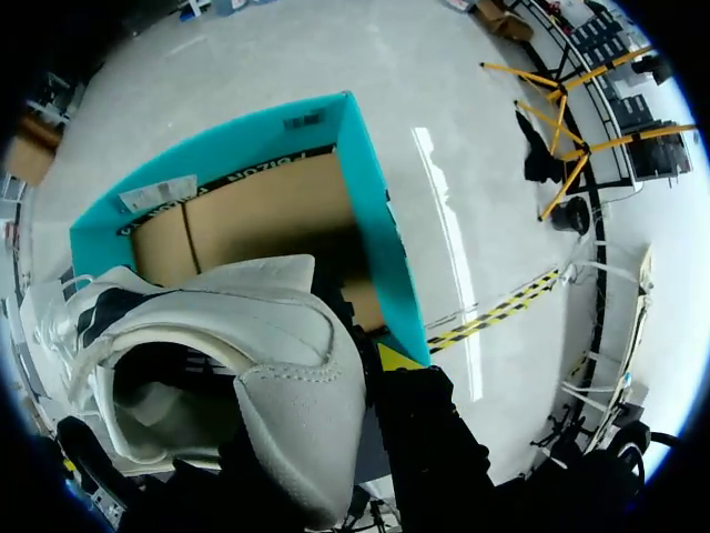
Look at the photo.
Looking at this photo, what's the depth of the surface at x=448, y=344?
about 1.23 metres
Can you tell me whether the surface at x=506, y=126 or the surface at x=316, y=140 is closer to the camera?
the surface at x=316, y=140
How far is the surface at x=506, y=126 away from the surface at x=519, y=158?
about 0.25 metres
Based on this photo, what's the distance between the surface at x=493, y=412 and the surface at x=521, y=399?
about 0.35 metres
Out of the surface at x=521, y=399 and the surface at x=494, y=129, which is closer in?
the surface at x=494, y=129
